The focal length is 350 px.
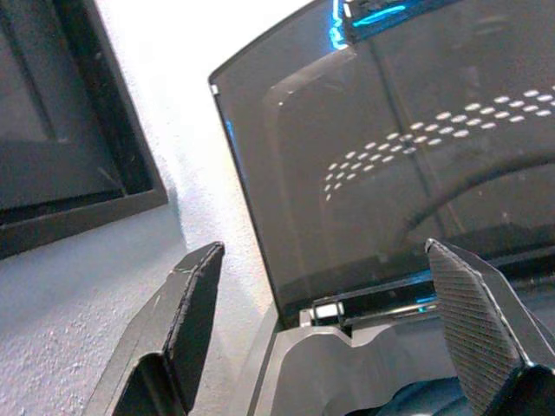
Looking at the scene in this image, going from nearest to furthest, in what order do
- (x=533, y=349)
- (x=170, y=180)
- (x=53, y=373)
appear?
(x=533, y=349)
(x=53, y=373)
(x=170, y=180)

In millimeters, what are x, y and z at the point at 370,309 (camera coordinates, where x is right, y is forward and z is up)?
(92, 354, -105)

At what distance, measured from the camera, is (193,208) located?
1.871ft

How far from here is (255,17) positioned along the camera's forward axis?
47.4 centimetres

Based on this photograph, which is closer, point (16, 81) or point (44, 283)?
point (44, 283)

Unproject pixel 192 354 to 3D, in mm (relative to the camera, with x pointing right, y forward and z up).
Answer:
(-19, 78, -33)

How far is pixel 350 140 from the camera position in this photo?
34.0 cm

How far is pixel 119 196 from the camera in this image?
47.2 centimetres

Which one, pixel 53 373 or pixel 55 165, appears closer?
pixel 53 373

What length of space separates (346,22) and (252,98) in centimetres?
11.2

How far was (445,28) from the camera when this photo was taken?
30.7 centimetres

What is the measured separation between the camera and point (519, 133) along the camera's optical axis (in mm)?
316

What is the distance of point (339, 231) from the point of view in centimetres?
35.8

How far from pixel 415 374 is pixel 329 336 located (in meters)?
0.10

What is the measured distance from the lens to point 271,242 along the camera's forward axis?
0.37m

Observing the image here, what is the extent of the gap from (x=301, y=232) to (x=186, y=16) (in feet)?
1.17

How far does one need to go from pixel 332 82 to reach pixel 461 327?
0.944 ft

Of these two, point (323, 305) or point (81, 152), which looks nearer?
point (323, 305)

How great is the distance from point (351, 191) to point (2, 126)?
35.2 centimetres

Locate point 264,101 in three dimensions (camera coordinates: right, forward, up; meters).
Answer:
(-0.016, 0.350, 0.104)

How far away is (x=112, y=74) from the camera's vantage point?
488 mm

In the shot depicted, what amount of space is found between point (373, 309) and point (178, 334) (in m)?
0.31

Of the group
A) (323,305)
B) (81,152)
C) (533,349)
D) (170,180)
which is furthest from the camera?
(170,180)
